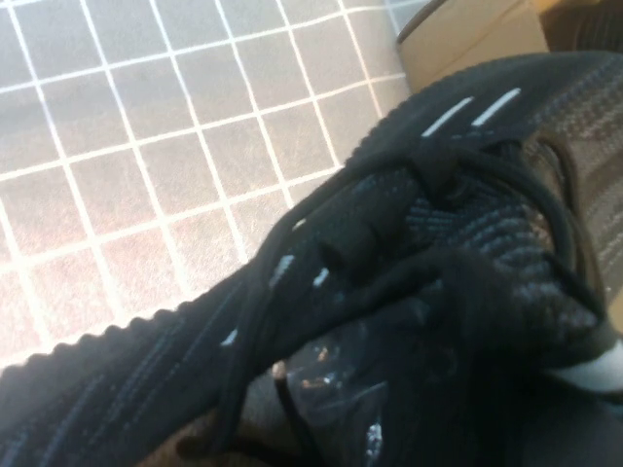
In this image, the depth of the box seen at (467, 44) is roughly 327 mm.
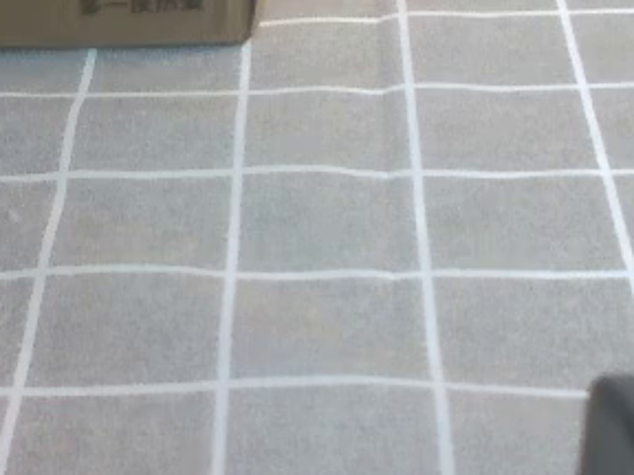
In this image, the depth of the spot at pixel (115, 155) is roughly 366 mm.
